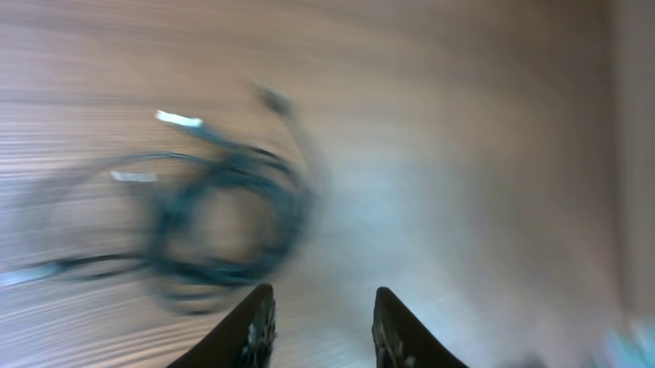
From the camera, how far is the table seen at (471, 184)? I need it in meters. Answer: 0.453 m
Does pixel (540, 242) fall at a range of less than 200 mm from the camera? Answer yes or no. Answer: no
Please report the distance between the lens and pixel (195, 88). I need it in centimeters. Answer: 27.4 cm
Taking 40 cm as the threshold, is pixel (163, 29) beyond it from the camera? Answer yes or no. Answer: no
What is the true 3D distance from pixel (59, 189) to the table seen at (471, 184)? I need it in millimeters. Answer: 443 mm
